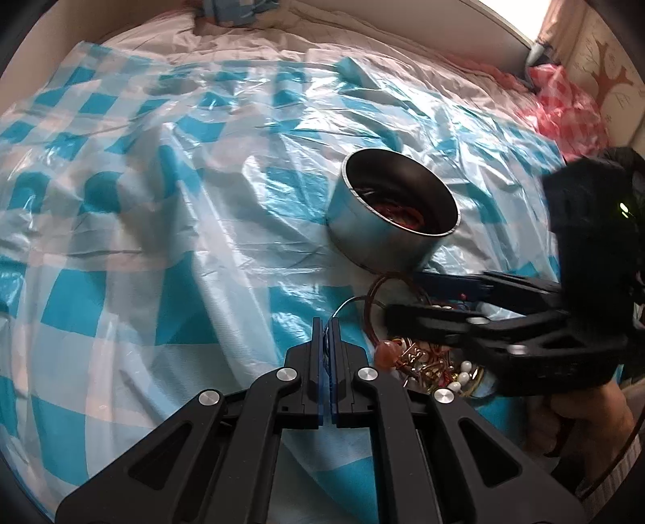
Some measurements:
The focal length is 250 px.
Q1. Which is the closer of the two, the spot at (x=465, y=108) or the spot at (x=268, y=117)?
A1. Between the spot at (x=465, y=108) and the spot at (x=268, y=117), the one that comes first in depth is the spot at (x=268, y=117).

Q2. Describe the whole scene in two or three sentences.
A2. A shiny, wrinkled plastic sheet with blue and white checks covers most of the view, with pale rumpled fabric behind it and a red-and-white checked bundle at the upper right. A round metal container with something reddish inside stands on the sheet, next to a heap of bangles and beads. Black gripper jaws come in from the bottom, and another black device comes in from the right, where part of a person's hand can be seen.

Q3. How far is it from the spot at (x=268, y=117) over to the crinkled blue-and-white check plastic sheet located at (x=161, y=226)?
A3. In the real scene, the spot at (x=268, y=117) and the crinkled blue-and-white check plastic sheet located at (x=161, y=226) are separated by 182 mm, point to point.

Q4. Camera-to-crinkled blue-and-white check plastic sheet located at (x=161, y=226) range?
A4. The crinkled blue-and-white check plastic sheet located at (x=161, y=226) has a depth from the camera of 153 mm.

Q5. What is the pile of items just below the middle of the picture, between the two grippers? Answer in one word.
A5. Jewelry

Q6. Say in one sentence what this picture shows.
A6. Black robot grippers reach toward a tangle of beaded and metal jewelry beside a metal cup on a blue-and-white checked plastic sheet.

